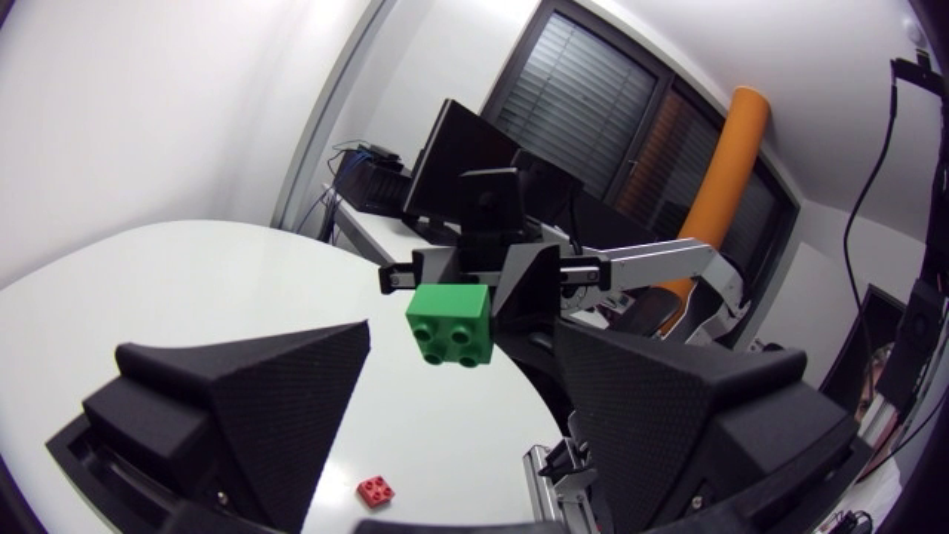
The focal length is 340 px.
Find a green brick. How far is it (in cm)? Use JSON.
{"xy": [448, 325], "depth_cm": 13.0}
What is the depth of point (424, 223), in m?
1.536
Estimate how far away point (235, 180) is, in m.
0.845
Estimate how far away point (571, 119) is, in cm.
257.0
